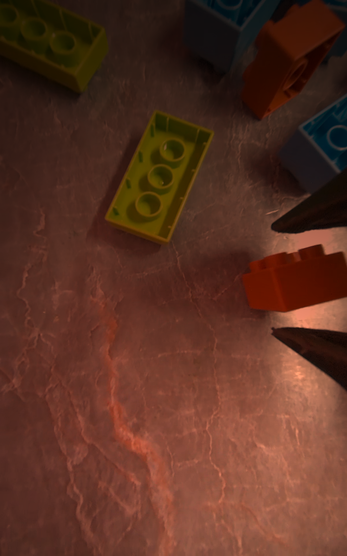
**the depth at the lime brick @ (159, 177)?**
The distance from the camera to the lime brick @ (159, 177) is 10.7cm.

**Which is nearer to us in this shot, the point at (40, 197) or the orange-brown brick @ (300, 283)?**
Looking at the point at (40, 197) and the orange-brown brick @ (300, 283), what sits nearer the lens is the orange-brown brick @ (300, 283).

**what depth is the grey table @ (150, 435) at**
Along the camera's viewing axis, the grey table @ (150, 435) is 10.3cm out.

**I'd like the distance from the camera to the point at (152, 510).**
In this image, the depth of the point at (152, 510) is roughly 10.0cm.

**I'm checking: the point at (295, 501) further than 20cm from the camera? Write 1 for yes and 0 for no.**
0

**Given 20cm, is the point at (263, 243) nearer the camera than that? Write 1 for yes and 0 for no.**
1

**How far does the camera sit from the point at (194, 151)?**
The image puts the point at (194, 151) at a depth of 10.8cm.

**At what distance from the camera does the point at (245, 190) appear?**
From where the picture was taken, the point at (245, 190) is about 11.6cm away.

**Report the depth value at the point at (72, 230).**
The camera is separated from the point at (72, 230) by 10.9cm.

